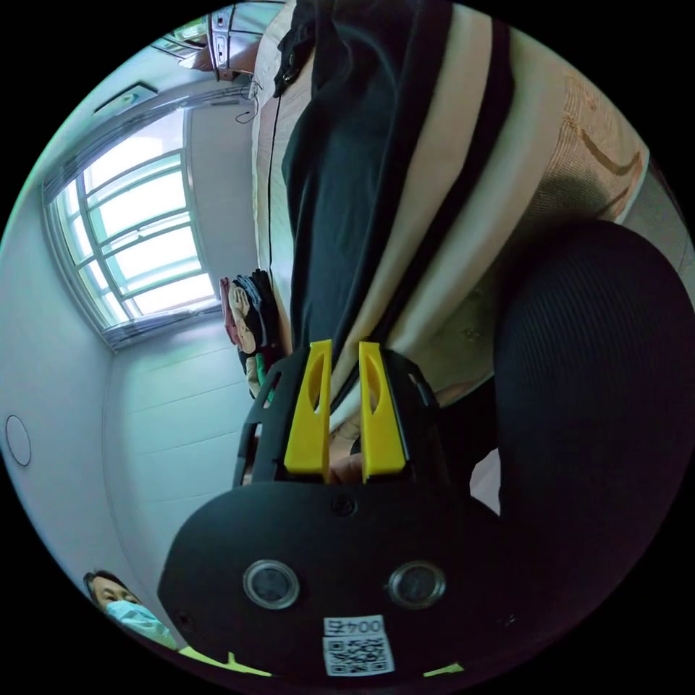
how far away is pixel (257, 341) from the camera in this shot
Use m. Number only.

1.28

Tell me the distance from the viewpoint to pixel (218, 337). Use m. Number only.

2.86

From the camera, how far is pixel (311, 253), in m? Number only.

0.32

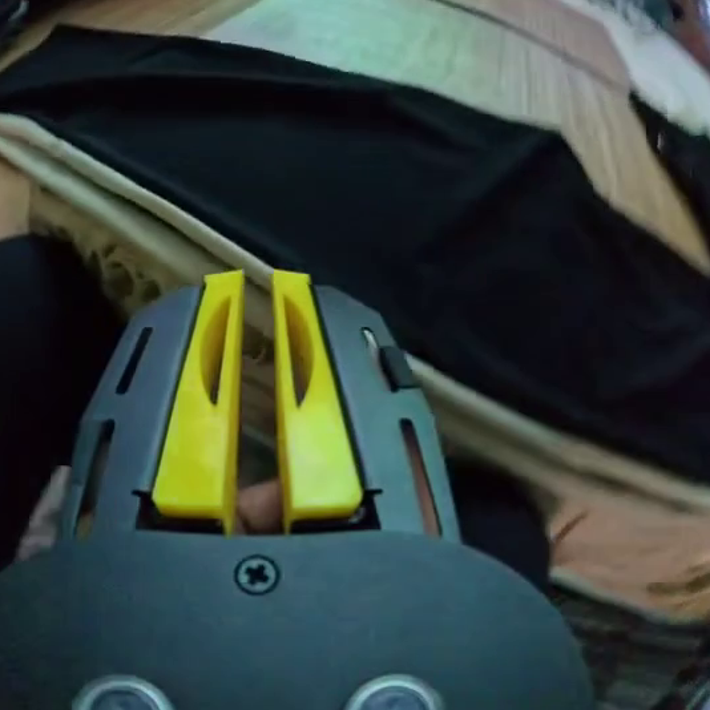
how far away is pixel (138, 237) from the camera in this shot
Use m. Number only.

0.27

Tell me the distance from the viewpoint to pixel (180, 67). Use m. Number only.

0.35

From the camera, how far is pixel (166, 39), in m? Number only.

0.36

